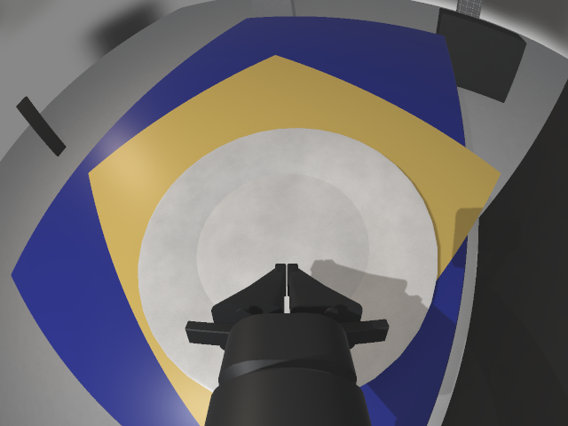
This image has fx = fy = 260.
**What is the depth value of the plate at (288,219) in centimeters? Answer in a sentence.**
Along the camera's viewing axis, the plate at (288,219) is 21.7 centimetres out.

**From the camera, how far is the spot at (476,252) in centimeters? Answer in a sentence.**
The camera is separated from the spot at (476,252) by 78.2 centimetres.

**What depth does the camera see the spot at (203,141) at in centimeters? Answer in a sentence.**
The spot at (203,141) lies at roughly 29.5 centimetres from the camera.

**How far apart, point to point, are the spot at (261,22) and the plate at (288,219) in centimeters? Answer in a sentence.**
The estimated distance from the plate at (288,219) to the spot at (261,22) is 58.4 centimetres.

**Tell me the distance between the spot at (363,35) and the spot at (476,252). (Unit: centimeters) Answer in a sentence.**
From the spot at (363,35) to the spot at (476,252) it is 82.6 centimetres.

